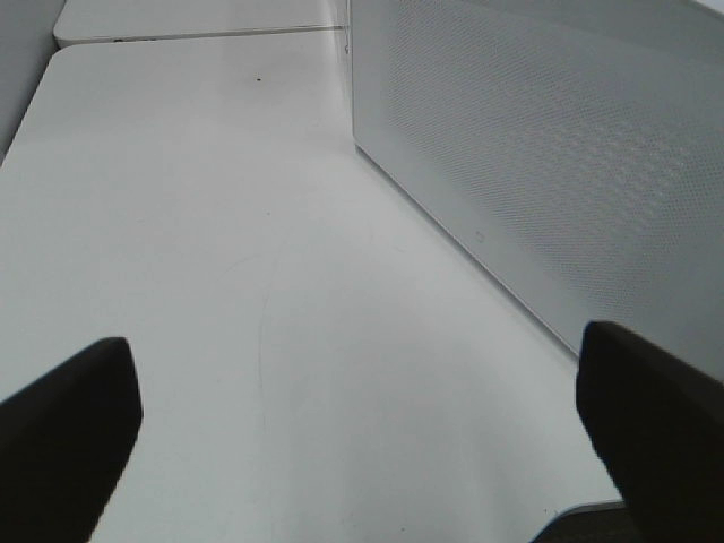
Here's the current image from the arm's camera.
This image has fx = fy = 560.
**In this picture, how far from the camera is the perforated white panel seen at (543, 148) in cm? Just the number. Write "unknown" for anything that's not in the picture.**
33.5

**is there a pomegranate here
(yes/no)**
No

